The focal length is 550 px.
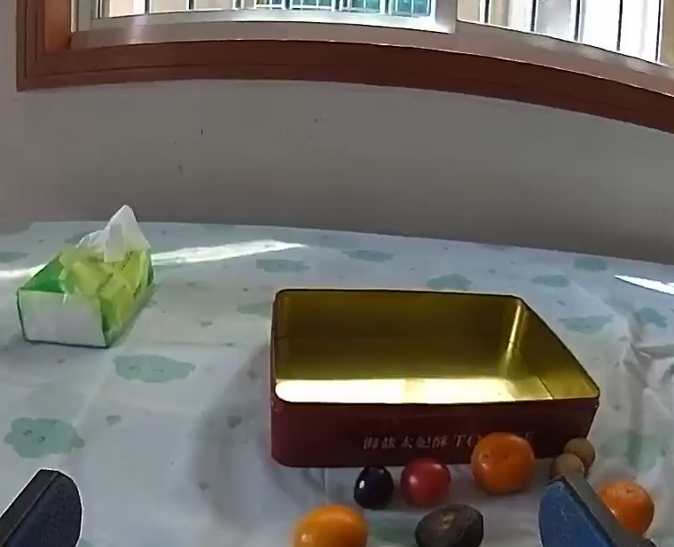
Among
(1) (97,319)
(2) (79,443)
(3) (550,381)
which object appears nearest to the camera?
(2) (79,443)

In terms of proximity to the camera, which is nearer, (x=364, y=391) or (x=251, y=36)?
(x=364, y=391)

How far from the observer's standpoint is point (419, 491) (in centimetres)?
31.6

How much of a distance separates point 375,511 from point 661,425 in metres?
0.26

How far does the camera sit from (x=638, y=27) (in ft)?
3.10

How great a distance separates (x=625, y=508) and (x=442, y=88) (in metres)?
0.71

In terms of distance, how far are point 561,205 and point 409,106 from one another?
12.39 inches

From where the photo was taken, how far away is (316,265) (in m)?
0.71

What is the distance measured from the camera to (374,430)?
345mm

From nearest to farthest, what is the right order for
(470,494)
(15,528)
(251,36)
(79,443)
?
(15,528) < (470,494) < (79,443) < (251,36)

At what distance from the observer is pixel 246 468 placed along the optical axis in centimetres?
34.1

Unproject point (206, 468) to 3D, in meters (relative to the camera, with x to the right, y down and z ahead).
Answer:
(-0.086, 0.128, 0.337)

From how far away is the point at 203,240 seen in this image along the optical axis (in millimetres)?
794

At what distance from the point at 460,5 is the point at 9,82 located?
2.877 ft

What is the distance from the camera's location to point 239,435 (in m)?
0.37

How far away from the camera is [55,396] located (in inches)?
15.82

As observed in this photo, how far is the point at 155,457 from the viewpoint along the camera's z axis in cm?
34.3

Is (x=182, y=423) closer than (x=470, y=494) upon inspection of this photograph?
No

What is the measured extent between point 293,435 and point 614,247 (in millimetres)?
801

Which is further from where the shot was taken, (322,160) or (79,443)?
(322,160)

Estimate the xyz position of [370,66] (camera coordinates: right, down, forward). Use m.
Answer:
(0.055, -0.332, 0.833)

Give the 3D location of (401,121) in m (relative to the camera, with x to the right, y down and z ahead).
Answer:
(0.106, -0.249, 0.867)

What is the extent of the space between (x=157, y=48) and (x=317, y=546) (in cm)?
82.8
